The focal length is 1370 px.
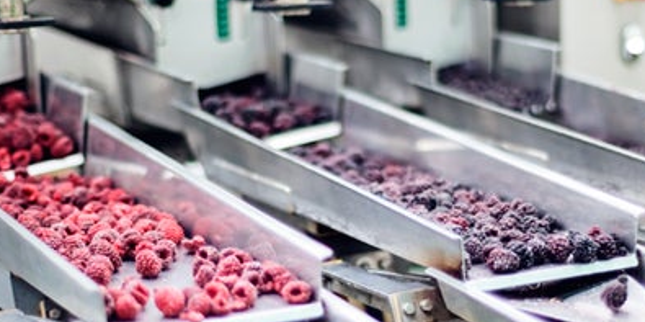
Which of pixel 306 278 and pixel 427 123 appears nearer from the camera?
pixel 306 278

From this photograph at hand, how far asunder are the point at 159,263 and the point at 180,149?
1425mm

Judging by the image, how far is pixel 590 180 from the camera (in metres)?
3.56

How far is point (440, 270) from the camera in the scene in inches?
112

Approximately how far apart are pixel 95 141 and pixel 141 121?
0.50m

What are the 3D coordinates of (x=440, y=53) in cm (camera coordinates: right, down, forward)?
(39, -36, 456)

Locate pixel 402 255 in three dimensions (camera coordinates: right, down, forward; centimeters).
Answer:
(17, 21, 299)

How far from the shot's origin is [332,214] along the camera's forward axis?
10.7 ft

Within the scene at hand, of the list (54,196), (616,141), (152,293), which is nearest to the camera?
(152,293)

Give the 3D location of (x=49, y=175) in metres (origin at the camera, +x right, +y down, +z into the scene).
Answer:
(-0.69, 0.04, 3.51)

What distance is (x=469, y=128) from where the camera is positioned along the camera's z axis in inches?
157

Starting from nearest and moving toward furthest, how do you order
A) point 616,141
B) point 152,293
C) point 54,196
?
point 152,293 → point 54,196 → point 616,141

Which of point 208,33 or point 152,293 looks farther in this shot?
point 208,33

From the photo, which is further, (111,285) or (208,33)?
(208,33)

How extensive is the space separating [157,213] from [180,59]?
3.38ft

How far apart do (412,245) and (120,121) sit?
1386 mm

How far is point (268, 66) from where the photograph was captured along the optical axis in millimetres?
4271

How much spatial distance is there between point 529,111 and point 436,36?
1.81ft

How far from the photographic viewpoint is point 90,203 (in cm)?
323

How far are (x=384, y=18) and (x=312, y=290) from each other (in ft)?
6.13

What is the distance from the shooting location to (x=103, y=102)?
4074 mm

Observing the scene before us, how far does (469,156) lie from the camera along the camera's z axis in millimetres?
3445

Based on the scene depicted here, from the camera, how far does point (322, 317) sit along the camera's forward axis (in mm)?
2634
